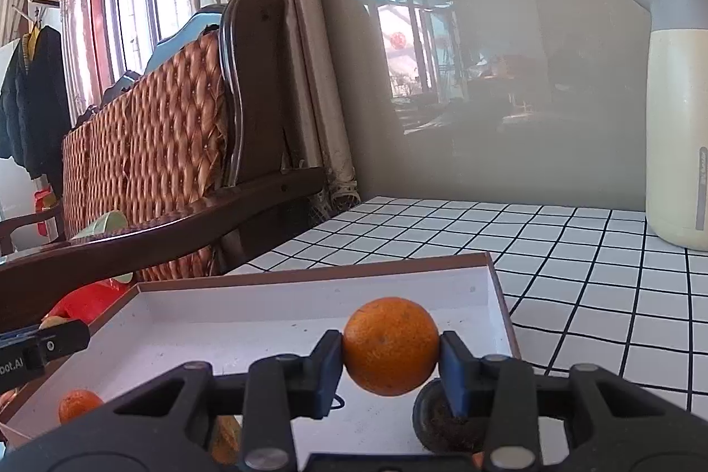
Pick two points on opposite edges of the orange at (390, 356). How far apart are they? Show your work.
True size ≈ 3.4 cm
Endpoints: (390, 297), (390, 396)
Apparent size = 396 − 297 = 99 px
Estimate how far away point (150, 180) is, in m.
0.775
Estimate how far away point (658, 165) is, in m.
0.354
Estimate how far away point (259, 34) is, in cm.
60.7
